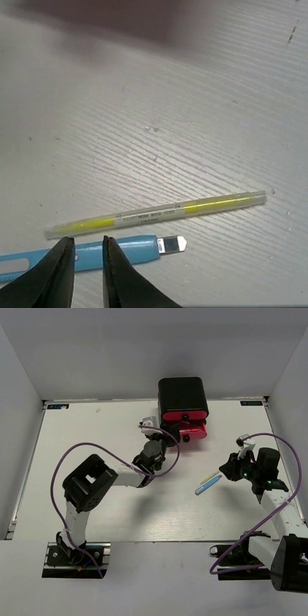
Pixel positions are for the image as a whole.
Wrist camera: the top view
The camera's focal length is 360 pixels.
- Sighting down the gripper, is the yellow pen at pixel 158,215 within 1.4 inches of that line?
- No
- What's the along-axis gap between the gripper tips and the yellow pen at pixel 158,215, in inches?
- Approx. 2.7 inches.
